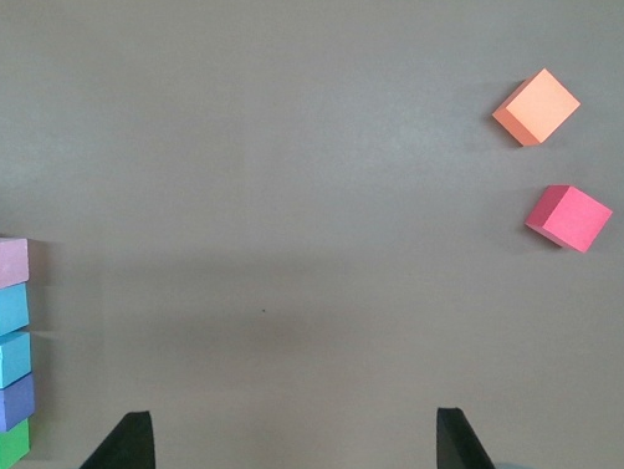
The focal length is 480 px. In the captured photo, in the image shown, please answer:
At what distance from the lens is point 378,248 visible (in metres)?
0.635

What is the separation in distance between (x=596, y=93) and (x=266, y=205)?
443mm

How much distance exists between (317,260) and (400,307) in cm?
12.8

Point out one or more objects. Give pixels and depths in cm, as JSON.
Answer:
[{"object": "loose red block", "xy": [571, 218], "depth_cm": 55.9}, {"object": "loose orange block", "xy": [538, 107], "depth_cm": 54.6}]

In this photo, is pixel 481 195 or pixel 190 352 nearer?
pixel 481 195

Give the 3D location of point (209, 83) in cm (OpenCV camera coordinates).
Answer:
(-13.3, -19.5, 63.0)

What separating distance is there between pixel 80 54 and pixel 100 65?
3.0 centimetres

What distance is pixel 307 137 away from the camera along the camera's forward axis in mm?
627

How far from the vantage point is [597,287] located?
24.32 inches

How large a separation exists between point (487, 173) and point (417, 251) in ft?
0.445

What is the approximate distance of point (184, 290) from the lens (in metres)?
0.662

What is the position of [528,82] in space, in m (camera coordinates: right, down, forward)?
(0.250, -0.175, 0.546)

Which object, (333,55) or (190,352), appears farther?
(190,352)

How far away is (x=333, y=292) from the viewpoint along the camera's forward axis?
646mm

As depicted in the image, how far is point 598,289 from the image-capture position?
0.618 metres

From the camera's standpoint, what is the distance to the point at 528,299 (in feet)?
2.054

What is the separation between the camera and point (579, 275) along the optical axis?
2.027ft
